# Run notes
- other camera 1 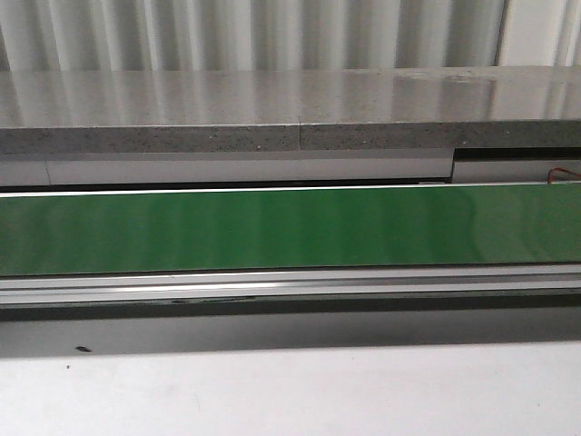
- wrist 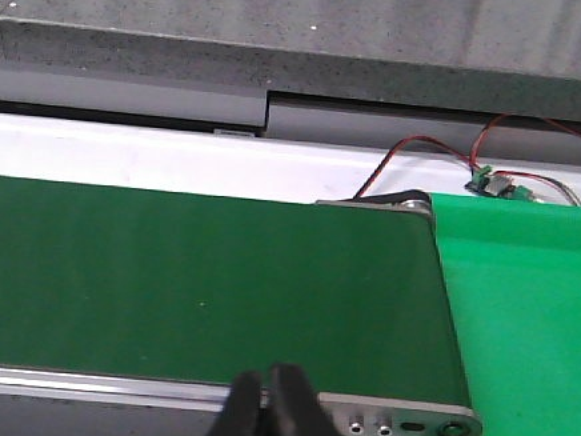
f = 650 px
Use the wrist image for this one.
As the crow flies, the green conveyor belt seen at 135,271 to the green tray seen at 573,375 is 27.6 cm.
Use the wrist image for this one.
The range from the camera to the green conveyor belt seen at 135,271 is 36.2 cm.
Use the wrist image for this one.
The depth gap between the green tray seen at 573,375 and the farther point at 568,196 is 13.5 cm.
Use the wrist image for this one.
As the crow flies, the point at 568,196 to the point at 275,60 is 26.5 cm.
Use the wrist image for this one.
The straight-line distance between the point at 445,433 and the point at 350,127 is 33.4 cm.
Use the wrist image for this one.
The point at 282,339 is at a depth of 33.5 cm.
